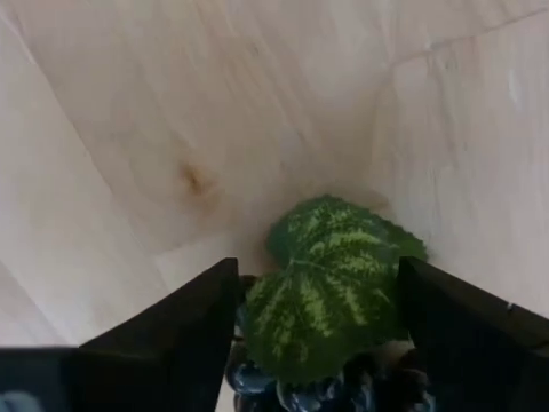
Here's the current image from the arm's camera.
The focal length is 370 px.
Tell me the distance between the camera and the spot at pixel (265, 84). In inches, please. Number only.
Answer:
4.3
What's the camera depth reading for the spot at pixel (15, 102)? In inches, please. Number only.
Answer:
4.2
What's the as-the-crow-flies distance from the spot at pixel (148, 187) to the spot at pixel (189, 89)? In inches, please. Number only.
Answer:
1.3
